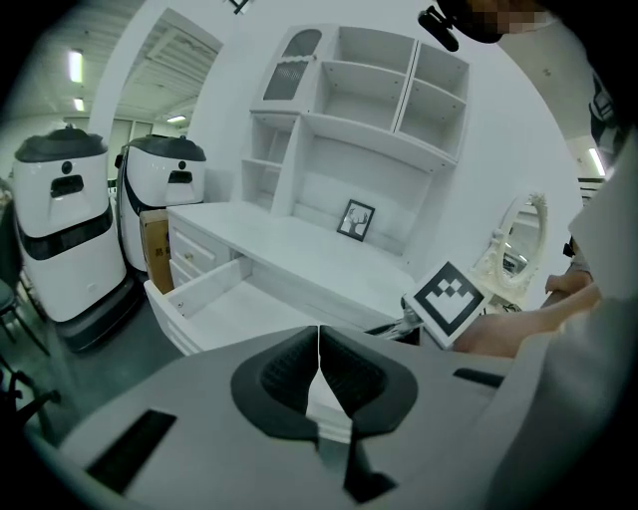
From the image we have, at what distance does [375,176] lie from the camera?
2.535ft

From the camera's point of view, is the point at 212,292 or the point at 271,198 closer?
the point at 212,292

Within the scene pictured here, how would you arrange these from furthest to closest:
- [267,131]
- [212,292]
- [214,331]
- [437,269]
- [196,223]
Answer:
[267,131]
[196,223]
[212,292]
[214,331]
[437,269]

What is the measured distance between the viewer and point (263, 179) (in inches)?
36.56

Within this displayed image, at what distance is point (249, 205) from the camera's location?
0.818 m

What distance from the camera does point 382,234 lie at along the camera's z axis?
85.0cm

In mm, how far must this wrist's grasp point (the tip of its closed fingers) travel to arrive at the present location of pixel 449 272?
126

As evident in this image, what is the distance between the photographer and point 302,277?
1.153 feet

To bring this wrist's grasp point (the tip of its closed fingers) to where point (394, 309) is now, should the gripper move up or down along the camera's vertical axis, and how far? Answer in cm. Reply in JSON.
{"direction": "down", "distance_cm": 9.0}

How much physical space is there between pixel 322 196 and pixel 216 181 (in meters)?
0.925

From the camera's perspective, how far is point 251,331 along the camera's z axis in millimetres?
310

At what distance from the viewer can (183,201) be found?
787mm

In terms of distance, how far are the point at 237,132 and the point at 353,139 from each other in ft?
2.913

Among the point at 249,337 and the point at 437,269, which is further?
the point at 249,337

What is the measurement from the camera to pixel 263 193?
957mm

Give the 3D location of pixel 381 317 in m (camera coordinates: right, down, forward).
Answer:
(0.146, 0.150, 0.322)

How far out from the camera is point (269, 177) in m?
0.915

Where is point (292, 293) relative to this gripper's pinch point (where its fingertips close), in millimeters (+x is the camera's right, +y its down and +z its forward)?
(-91, 75, 355)

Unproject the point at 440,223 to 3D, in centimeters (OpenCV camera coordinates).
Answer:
(50.7, -12.4, 52.5)

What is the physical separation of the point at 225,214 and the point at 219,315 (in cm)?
43.5

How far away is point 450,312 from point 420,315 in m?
0.029

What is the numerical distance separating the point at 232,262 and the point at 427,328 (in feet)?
1.437

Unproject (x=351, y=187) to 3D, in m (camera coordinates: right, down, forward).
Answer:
(0.190, -0.382, 0.825)

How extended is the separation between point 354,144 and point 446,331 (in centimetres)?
95.0

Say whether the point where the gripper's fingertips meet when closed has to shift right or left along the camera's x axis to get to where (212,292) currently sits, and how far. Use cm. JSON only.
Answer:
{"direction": "left", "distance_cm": 27.6}

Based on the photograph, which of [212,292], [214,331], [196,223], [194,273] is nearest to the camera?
[214,331]

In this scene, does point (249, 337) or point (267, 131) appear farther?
point (267, 131)
